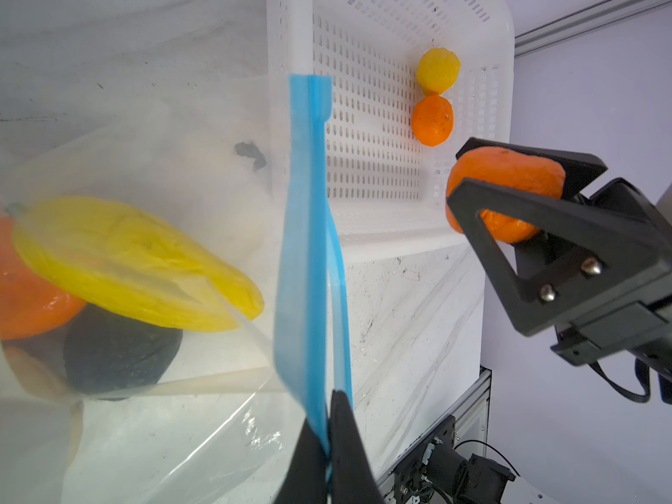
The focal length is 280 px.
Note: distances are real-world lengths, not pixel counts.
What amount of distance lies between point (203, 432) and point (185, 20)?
0.315m

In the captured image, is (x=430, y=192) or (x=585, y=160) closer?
(x=585, y=160)

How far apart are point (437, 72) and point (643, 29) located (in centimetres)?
44.8

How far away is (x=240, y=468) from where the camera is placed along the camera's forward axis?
28.0 cm

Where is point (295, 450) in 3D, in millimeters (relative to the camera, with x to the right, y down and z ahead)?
(-10, 45, 70)

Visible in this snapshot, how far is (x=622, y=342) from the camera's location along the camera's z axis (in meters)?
0.131

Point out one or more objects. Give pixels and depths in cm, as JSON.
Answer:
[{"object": "orange ball", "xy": [506, 174], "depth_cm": 14.8}]

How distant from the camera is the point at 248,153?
0.828 ft

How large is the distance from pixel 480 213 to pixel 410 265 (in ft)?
1.023

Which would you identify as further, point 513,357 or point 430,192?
point 513,357

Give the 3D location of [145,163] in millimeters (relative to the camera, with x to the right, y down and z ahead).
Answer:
(-137, -60, 201)

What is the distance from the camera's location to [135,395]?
20.7 centimetres

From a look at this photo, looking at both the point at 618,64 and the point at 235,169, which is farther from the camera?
the point at 618,64

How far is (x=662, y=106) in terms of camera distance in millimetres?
498

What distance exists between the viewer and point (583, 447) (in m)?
0.640

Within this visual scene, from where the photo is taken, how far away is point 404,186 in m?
0.416

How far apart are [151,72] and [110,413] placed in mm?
231

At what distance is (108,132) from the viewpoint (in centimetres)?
18.5
